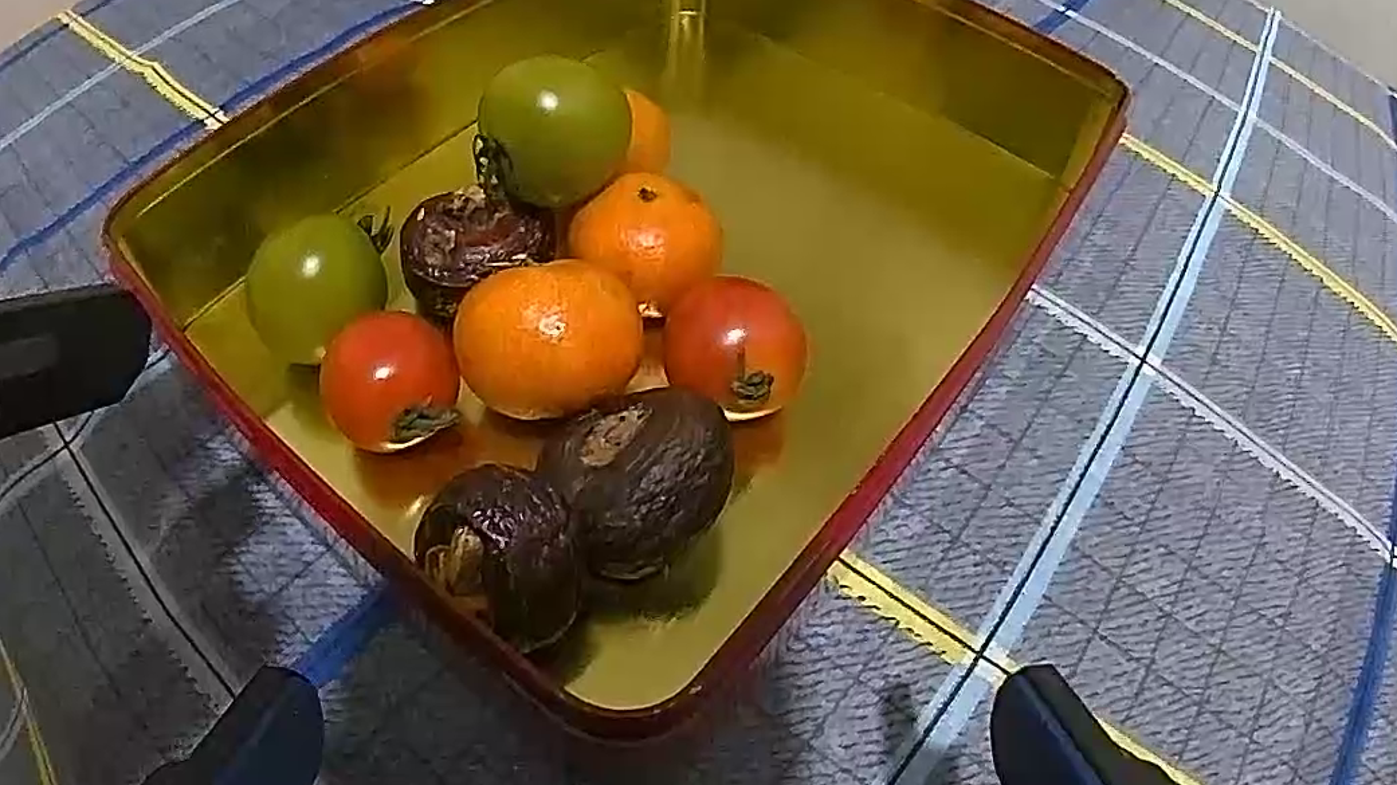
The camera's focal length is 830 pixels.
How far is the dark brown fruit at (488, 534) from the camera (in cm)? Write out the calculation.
Physical span ≈ 3.1 cm
Endpoints: (433, 496), (579, 599)
Span in pixels = sqrt((579 - 433)^2 + (599 - 496)^2) = 179 px
Depth = focal length * physical span / span in pixels = 830 * 3.1 / 179 = 14.4 cm
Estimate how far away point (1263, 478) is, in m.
0.184
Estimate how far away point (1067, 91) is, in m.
0.219
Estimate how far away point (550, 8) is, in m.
0.246
